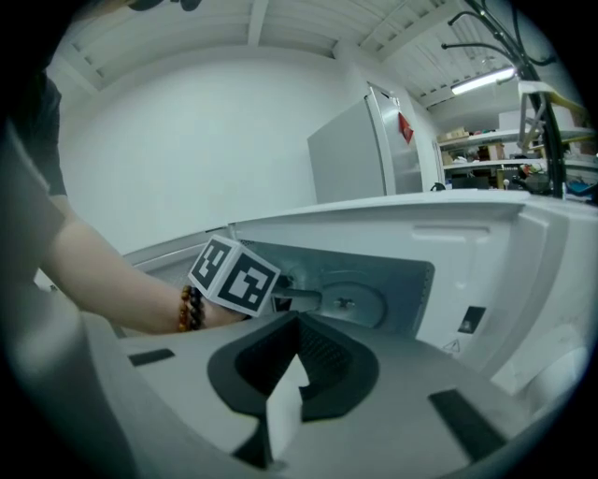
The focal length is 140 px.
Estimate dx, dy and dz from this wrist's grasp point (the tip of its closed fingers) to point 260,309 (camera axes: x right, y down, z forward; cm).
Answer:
(-3.8, 2.9, 4.3)

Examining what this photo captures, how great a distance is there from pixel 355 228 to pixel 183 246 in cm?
25.9

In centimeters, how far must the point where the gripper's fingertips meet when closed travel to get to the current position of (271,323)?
2.3

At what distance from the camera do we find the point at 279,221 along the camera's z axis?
5.70 inches

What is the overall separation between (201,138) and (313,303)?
3.498 feet

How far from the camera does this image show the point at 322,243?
0.370 feet

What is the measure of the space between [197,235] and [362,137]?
0.740 m

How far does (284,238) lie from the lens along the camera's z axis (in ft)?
0.484

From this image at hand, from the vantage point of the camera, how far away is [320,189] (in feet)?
3.026

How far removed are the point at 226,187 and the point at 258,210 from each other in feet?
0.800

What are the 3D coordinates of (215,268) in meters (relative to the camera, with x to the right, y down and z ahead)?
(-0.088, 0.031, 0.134)

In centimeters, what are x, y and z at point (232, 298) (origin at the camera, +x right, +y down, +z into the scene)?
(-6.8, 6.2, 13.0)

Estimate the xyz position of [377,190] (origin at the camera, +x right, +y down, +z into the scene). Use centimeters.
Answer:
(35.5, -21.8, 57.7)

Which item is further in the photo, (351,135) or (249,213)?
(249,213)

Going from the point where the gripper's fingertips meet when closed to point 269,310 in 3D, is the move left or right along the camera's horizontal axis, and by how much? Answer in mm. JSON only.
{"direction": "left", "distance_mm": 32}

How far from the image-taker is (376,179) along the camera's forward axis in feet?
1.843

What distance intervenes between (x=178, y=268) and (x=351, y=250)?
0.894 ft

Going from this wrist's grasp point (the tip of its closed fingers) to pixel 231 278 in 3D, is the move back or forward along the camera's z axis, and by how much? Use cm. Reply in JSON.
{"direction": "forward", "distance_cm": 2.4}

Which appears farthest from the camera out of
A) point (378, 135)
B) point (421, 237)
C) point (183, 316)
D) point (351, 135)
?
point (351, 135)

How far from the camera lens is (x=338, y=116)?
60.1cm

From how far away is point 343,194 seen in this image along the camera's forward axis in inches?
29.99

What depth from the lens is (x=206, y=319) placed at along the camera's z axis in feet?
0.408

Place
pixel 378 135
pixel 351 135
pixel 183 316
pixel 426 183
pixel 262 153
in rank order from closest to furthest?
pixel 183 316 < pixel 378 135 < pixel 351 135 < pixel 262 153 < pixel 426 183

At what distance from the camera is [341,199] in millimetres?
787

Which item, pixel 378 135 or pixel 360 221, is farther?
pixel 378 135

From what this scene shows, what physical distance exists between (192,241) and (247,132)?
2.988 ft

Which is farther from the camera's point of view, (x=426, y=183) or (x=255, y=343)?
(x=426, y=183)
